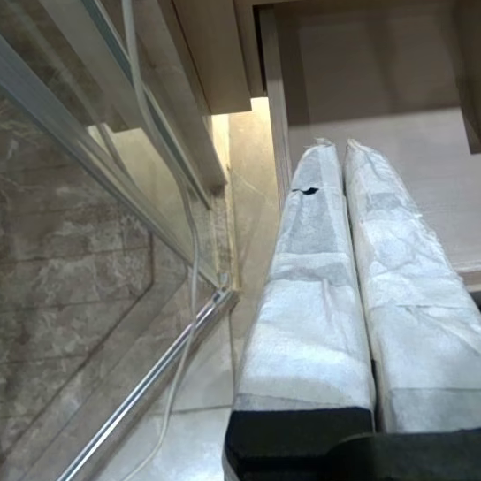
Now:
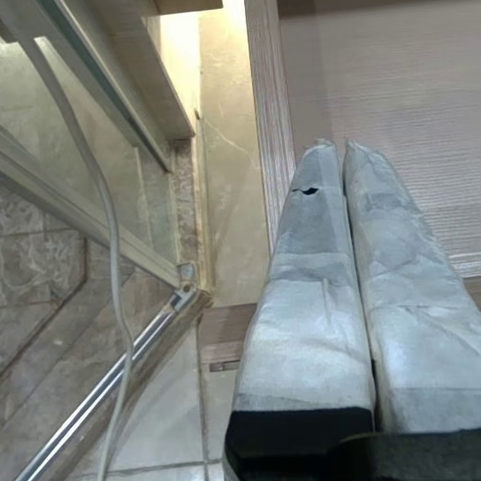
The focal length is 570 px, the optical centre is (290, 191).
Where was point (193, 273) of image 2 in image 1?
[227, 279]
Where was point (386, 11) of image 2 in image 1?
[354, 121]
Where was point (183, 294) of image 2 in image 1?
[221, 293]
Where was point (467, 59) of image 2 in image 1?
[401, 152]
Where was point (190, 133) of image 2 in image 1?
[224, 182]
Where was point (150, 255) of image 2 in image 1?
[199, 265]
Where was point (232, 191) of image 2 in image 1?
[252, 221]
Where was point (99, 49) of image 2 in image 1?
[183, 147]
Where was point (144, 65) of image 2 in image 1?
[203, 148]
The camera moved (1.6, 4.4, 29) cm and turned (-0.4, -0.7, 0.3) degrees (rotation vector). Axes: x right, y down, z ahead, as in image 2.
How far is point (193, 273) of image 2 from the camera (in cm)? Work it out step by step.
Same point in image 1: (227, 279)
Lens distortion: small
Without the rotation = (227, 279) rotated by (0.4, 0.7, -0.3) degrees = (235, 275)
Shift in x = 235 - 193 = 42 px
Pixels from centre = 235 - 290 = -55 px
Depth = (focal length · move right - pixels from centre · move ahead) / shift = (570 · 1.6 - (-55) · 29) / 42 = (912 - (-1595)) / 42 = 2507 / 42 = 59.7 cm
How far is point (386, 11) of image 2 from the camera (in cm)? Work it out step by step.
Same point in image 1: (354, 121)
Lens distortion: small
Without the rotation = (354, 121) rotated by (0.4, 0.7, -0.3) degrees = (361, 116)
Shift in y = 116 - 11 = 105 px
Pixels from centre = 116 - 191 = -75 px
Depth = (focal length · move down - pixels from centre · move ahead) / shift = (570 · 4.4 - (-75) · 29) / 105 = (2508 - (-2175)) / 105 = 4683 / 105 = 44.6 cm
